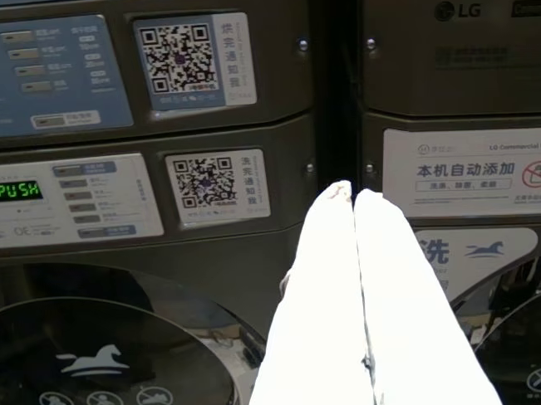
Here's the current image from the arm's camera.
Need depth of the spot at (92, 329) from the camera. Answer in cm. 76.1 centimetres
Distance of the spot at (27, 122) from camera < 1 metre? Yes
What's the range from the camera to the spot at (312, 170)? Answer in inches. 24.4 inches
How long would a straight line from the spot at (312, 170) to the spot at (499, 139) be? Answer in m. 0.199 metres
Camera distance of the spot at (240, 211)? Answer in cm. 62.3 centimetres
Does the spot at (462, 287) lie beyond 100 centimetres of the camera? No
